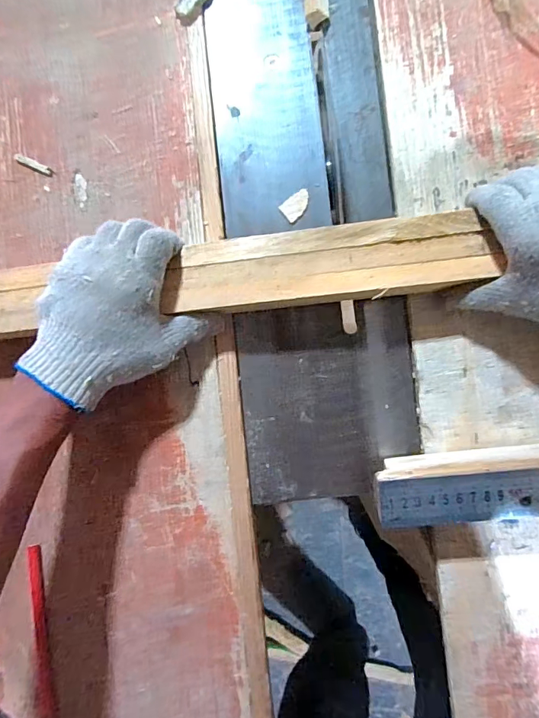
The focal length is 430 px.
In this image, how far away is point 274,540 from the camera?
1173mm

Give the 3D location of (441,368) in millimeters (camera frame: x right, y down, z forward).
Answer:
(147, 8, 369)

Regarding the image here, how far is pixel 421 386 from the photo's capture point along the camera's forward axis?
0.37m

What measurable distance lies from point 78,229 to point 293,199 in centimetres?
20.3

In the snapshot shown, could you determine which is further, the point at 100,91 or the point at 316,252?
the point at 100,91

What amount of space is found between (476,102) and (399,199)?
0.10 meters

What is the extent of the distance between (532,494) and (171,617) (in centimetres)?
31.1

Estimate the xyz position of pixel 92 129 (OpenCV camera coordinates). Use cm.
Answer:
(-16.8, -21.8, 40.1)

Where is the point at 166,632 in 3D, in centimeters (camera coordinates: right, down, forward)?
(-9.0, 23.7, 38.1)

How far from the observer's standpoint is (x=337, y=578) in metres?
1.15

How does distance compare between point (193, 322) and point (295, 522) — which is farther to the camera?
point (295, 522)

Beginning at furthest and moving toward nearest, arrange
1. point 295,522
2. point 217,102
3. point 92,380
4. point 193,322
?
1. point 295,522
2. point 217,102
3. point 193,322
4. point 92,380

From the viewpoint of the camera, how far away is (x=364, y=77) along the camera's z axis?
0.38m

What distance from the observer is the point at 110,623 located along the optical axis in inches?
15.37

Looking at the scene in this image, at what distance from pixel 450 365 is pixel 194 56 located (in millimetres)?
367

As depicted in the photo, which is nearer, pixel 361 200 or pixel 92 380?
pixel 92 380

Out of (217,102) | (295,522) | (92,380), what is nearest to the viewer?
(92,380)

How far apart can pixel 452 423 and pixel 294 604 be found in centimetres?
98.7

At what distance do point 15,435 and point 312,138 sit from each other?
341 millimetres

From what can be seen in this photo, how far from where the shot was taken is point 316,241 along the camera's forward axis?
1.107 feet

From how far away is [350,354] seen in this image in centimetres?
38.0

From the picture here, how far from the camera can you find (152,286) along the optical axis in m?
0.32

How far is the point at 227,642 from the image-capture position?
37.7 centimetres
